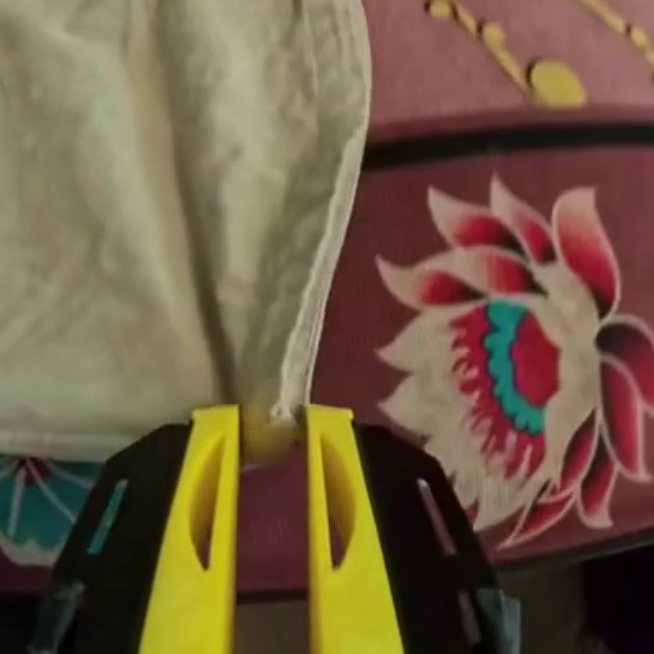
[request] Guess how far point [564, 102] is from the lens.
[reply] 10.6 in
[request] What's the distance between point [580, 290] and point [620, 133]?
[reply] 4.6 in
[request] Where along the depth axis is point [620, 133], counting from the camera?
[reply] 10.3 in
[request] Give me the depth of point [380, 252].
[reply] 10.2 in
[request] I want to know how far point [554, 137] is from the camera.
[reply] 10.4 in
